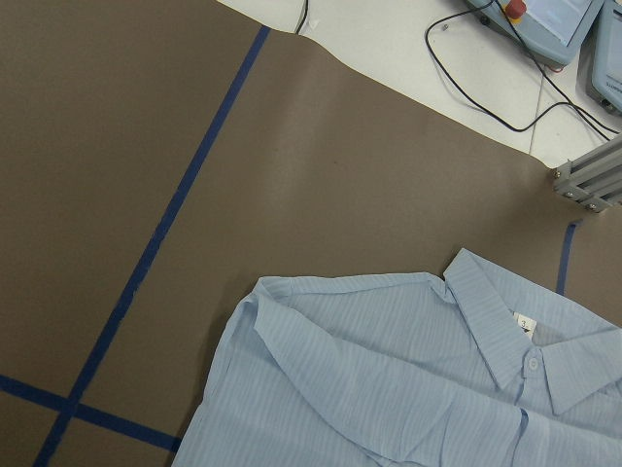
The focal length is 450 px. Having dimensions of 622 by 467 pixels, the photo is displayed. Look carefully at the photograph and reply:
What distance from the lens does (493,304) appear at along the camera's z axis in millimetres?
447

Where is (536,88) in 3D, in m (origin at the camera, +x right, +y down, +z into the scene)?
(0.360, -0.237, 0.721)

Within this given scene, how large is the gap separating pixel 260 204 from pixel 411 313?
174 mm

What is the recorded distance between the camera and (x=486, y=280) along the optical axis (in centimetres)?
45.1

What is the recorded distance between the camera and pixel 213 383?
0.359m

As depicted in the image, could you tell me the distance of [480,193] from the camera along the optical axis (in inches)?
19.31

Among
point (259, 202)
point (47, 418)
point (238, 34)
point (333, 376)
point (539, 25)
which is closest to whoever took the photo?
point (47, 418)

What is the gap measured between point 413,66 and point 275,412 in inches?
20.54

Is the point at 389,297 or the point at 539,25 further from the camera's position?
the point at 539,25

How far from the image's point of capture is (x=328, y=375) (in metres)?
0.385

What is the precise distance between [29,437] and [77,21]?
357 mm

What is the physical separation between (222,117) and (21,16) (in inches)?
7.80

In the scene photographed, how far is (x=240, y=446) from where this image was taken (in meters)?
0.350

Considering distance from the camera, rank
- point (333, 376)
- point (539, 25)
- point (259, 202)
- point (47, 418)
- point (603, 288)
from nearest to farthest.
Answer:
1. point (47, 418)
2. point (333, 376)
3. point (259, 202)
4. point (603, 288)
5. point (539, 25)

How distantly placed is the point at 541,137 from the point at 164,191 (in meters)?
0.576

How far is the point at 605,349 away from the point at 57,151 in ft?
1.832

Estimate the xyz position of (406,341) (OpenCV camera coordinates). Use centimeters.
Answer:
(8.8, 9.7, 41.6)

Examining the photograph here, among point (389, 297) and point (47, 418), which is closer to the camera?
point (47, 418)

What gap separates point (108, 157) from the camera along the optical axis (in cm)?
39.0

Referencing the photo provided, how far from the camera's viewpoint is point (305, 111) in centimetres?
45.9

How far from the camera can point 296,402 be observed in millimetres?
372

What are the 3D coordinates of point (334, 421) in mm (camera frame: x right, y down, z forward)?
(19, 154, 375)

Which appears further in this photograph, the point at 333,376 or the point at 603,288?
the point at 603,288
